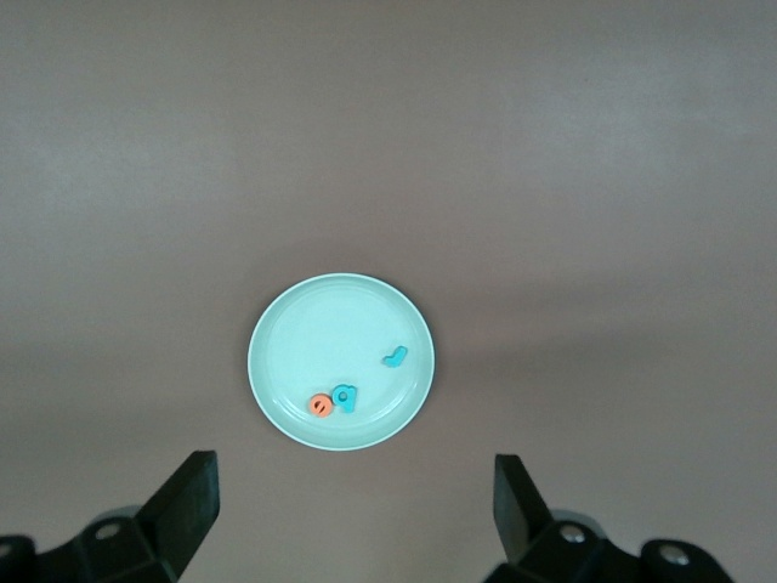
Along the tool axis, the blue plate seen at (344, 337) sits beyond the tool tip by 36 centimetres.
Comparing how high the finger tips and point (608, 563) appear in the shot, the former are higher.
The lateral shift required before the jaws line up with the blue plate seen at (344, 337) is 4 centimetres left.
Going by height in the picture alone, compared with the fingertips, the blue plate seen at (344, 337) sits higher.
